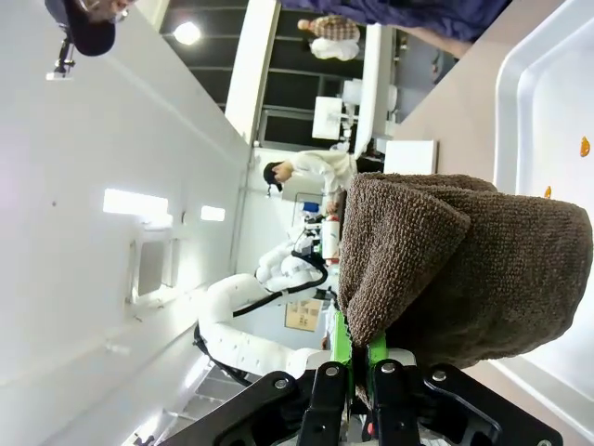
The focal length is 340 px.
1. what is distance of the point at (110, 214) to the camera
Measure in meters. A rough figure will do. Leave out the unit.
2.4
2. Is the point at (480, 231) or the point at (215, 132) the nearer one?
point at (480, 231)
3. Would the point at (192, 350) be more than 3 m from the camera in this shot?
yes
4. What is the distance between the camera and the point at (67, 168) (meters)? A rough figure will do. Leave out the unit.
1.8
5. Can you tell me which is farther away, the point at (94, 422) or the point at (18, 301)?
point at (94, 422)
